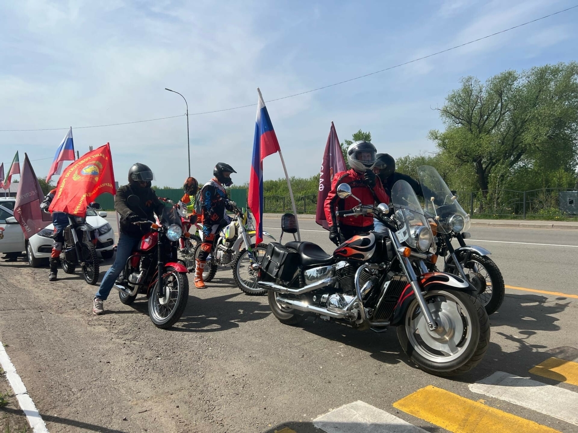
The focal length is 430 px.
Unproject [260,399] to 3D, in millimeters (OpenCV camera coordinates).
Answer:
(-212, 1373, 3252)

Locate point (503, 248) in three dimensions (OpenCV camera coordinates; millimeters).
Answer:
(5147, 776, 10422)

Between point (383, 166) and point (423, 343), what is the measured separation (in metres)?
2.48

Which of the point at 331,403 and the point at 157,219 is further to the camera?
the point at 157,219

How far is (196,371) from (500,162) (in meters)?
29.3

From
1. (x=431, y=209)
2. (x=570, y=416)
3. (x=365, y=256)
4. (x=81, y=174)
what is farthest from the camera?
(x=81, y=174)

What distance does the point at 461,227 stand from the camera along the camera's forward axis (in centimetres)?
502

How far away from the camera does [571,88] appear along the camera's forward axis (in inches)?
1073

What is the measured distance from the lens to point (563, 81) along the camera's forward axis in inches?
1075

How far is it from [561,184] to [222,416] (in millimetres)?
28935

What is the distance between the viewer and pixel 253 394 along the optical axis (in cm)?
333

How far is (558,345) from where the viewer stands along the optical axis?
164 inches

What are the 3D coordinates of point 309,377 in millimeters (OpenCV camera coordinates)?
(175, 1344, 3623)

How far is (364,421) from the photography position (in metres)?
2.89

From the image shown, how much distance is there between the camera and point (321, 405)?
314cm

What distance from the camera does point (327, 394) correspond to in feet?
10.8

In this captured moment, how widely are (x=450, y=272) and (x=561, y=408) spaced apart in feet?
7.46

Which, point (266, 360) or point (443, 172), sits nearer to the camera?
point (266, 360)

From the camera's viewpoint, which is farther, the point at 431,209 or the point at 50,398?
the point at 431,209

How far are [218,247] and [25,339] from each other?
10.4ft

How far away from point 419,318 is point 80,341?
3484mm

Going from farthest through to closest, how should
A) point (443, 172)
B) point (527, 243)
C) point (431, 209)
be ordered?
point (443, 172)
point (527, 243)
point (431, 209)

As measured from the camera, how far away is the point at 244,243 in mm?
6988
